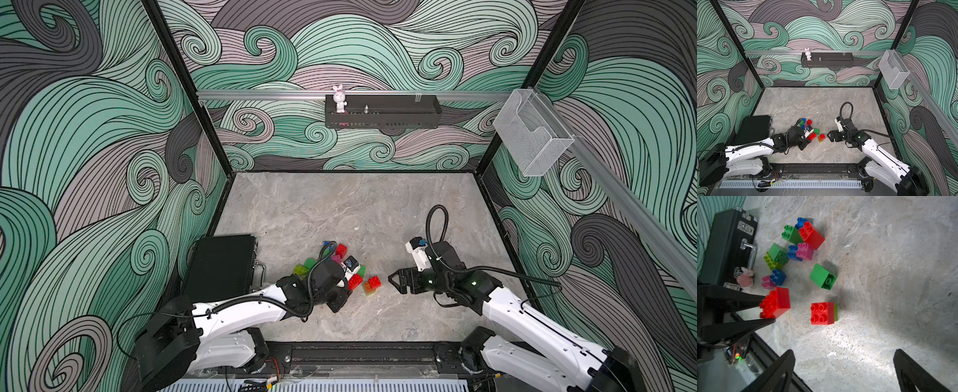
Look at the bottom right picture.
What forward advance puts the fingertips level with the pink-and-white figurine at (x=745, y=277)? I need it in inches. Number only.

10.8

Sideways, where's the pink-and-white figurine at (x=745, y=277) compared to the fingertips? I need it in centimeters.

31.5 to the left

